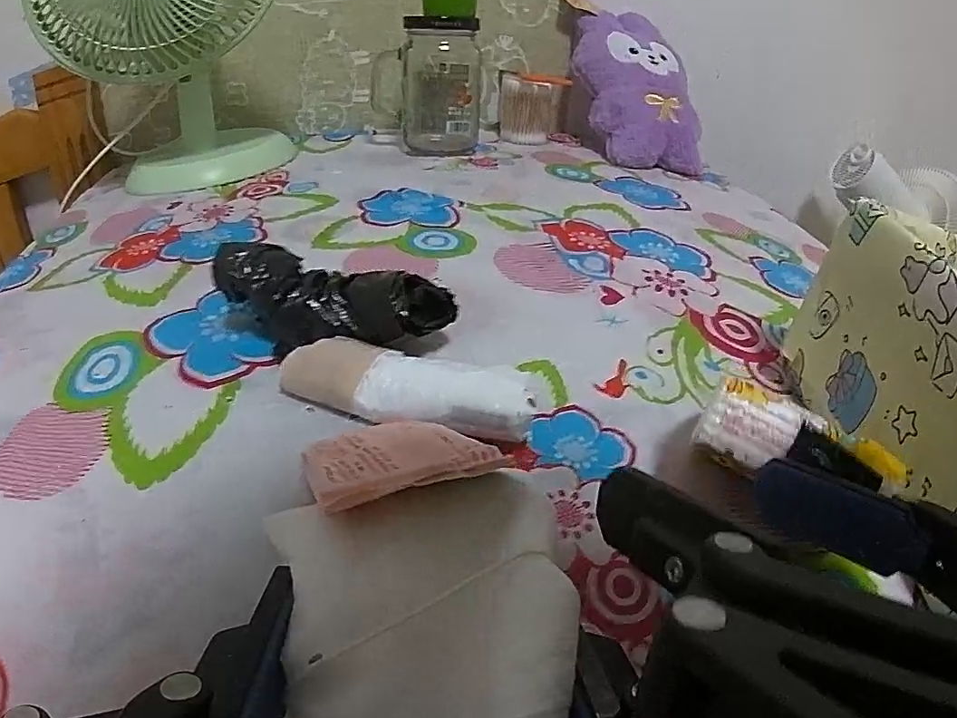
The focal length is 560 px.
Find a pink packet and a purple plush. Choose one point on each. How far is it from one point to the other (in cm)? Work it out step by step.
Pink packet: at (362, 465), depth ~ 11.9 cm
Purple plush: at (644, 118), depth ~ 47.6 cm
Difference across the image ~ 42.3 cm
Depth difference = 47.6 - 11.9 = 35.7 cm
Straight-line distance = sqrt(difference across the image**2 + depth difference**2) = sqrt(42.3**2 + 35.7**2) = 55.4 cm
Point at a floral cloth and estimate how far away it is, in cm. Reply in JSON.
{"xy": [41, 527], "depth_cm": 16.7}
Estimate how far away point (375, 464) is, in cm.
11.8
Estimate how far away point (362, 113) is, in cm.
57.8
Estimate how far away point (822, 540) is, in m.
0.120
